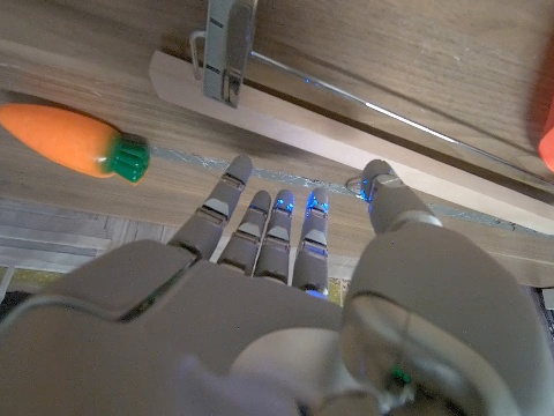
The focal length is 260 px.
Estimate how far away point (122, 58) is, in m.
0.147
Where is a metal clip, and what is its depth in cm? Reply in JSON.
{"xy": [224, 51], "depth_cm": 10.6}
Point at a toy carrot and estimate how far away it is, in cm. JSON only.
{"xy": [70, 141], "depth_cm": 18.4}
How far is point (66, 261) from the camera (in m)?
0.414
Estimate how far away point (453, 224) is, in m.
0.322
